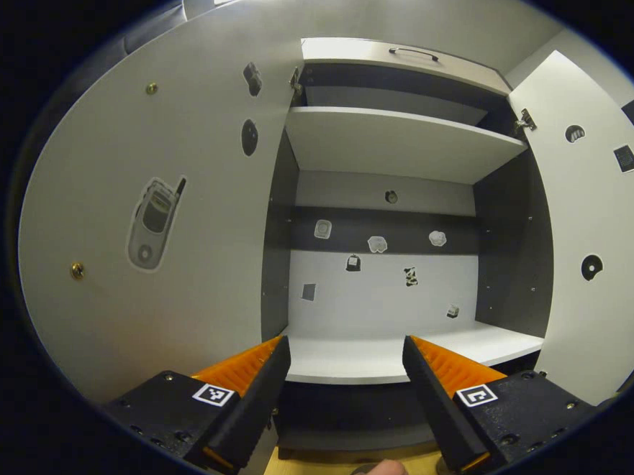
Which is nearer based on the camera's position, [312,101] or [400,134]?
[400,134]

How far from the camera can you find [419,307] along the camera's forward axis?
0.502 metres

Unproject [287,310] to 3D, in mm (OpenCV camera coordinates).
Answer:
(-73, 194, 519)

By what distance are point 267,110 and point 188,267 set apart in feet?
0.715

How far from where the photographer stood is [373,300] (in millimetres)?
517

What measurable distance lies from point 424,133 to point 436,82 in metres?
0.178

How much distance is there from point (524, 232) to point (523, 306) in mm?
173

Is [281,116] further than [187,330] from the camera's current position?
Yes

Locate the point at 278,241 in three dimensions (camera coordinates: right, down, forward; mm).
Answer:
(-73, 9, 427)

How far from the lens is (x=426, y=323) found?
0.493 m

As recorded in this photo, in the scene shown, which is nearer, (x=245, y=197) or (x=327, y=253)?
(x=245, y=197)

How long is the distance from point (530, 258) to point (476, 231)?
0.724 feet

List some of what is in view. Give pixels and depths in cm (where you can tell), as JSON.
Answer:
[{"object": "shoe cabinet", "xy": [391, 144], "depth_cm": 42.1}, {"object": "yellow wooden floor", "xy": [312, 474]}, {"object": "flip phone", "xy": [155, 222], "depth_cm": 10.0}]

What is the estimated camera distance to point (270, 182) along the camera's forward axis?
0.945 feet

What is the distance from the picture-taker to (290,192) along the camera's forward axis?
0.494 m

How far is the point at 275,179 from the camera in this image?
37.4cm

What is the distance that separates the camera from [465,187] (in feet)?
1.735

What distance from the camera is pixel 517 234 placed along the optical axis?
0.345m
